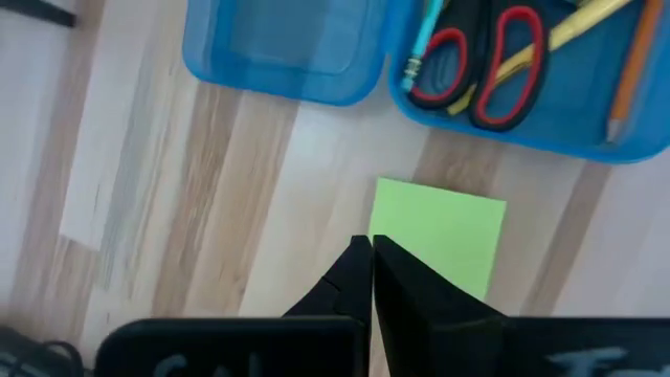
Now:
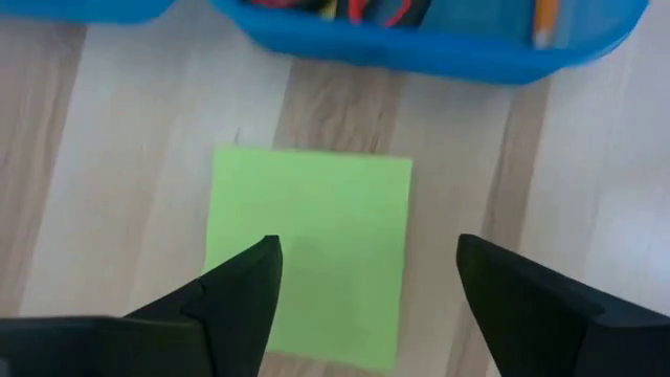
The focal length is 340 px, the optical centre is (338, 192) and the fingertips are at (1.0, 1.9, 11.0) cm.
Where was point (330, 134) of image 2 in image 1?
[451, 174]
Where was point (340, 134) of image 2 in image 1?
[458, 175]
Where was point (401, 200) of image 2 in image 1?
[495, 226]
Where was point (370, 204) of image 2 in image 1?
[474, 226]
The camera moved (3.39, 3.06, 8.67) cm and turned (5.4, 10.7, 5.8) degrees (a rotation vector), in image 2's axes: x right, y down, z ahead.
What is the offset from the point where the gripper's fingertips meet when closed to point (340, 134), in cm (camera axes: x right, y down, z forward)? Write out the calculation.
Same point in image 1: (458, 175)
Lens distortion: small
With the camera's turn undone = (458, 175) rotated by (-5.4, -10.7, -5.8) degrees = (390, 199)
Disparity in y = 199 - 134 = 65 px
Pixels from centre = 199 - 192 = 7 px
Depth = (focal length · move down - pixels from centre · move ahead) / disparity = (340 · 3.06 - 7 · 8.67) / 65 = (1040.4 - 60.69) / 65 = 979.71 / 65 = 15.1 cm
Right of the camera = (x - centre x) · depth / focal length = (340 - 338) · 15.1 / 340 = 0.1 cm
Down from the camera = (y - centre y) · depth / focal length = (134 - 192) · 15.1 / 340 = -2.6 cm
From the fingertips = (right, down, depth) - fingertips = (0.1, -2.6, 15.1) - (1.0, 1.9, 11.0) = (-0.9, -4.5, 4.1) cm
Between the fingers? no
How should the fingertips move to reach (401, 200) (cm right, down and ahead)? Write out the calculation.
Same point in image 1: (495, 226)
Lens distortion: small
With the camera's turn undone = (495, 226) rotated by (-5.4, -10.7, -5.8) degrees = (429, 243)
Disparity in y = 243 - 200 = 43 px
Pixels from centre = 243 - 192 = 51 px
Depth = (focal length · move down - pixels from centre · move ahead) / disparity = (340 · 3.06 - 51 · 8.67) / 43 = (1040.4 - 442.17) / 43 = 598.23 / 43 = 13.9 cm
Right of the camera = (x - centre x) · depth / focal length = (401 - 338) · 13.9 / 340 = 2.6 cm
Down from the camera = (y - centre y) · depth / focal length = (200 - 192) · 13.9 / 340 = 0.3 cm
From the fingertips = (right, down, depth) - fingertips = (2.6, 0.3, 13.9) - (1.0, 1.9, 11.0) = (1.6, -1.6, 2.9) cm
Between the fingers? no
